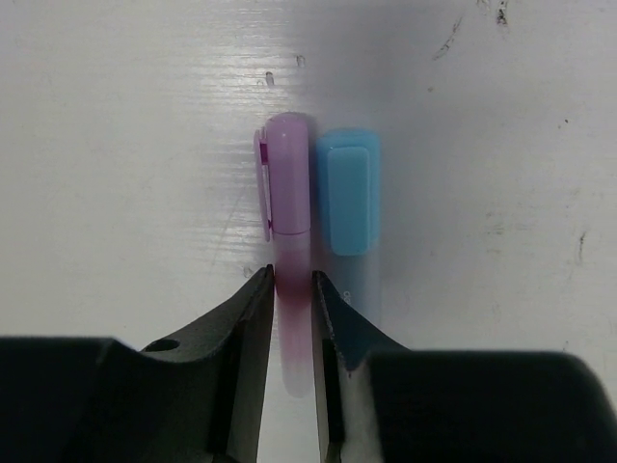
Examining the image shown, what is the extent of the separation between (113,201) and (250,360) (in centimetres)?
10.4

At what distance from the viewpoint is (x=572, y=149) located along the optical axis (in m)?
0.143

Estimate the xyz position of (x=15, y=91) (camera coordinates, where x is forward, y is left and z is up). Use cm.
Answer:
(14.1, 11.0, 5.4)

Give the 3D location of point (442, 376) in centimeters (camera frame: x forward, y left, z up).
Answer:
(3.2, -1.2, -1.2)

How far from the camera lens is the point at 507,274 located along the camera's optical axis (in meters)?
0.163

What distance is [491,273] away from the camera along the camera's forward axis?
0.164 meters

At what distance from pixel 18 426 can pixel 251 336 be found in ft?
0.208

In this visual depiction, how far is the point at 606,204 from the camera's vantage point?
15.0 cm

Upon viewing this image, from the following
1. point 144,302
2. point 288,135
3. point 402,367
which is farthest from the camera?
point 144,302

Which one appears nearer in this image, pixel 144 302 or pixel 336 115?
pixel 336 115

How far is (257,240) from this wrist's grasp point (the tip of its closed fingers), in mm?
24

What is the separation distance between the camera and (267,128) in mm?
132

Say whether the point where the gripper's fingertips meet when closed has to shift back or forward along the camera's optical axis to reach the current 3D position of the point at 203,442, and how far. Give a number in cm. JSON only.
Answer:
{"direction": "back", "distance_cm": 8.6}

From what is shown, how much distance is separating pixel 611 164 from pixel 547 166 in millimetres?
25

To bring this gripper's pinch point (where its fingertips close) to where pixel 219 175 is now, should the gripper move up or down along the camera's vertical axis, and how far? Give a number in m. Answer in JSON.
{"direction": "up", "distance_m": 0.041}

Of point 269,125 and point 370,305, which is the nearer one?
point 269,125

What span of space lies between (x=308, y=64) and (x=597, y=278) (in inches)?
5.99

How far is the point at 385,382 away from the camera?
3.2 centimetres

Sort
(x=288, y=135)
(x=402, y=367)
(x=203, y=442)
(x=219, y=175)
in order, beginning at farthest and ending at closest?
(x=219, y=175) > (x=288, y=135) > (x=203, y=442) > (x=402, y=367)

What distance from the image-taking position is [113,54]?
13.5cm

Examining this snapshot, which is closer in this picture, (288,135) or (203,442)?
(203,442)

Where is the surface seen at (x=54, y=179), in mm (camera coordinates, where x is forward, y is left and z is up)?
(154, 104, 22)

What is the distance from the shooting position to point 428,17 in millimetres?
128

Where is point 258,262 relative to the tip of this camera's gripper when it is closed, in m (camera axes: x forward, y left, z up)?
(0.016, 0.015, 0.005)

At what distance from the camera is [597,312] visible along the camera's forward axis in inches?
6.66

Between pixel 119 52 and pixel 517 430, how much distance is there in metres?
0.158

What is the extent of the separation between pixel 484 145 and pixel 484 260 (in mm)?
50
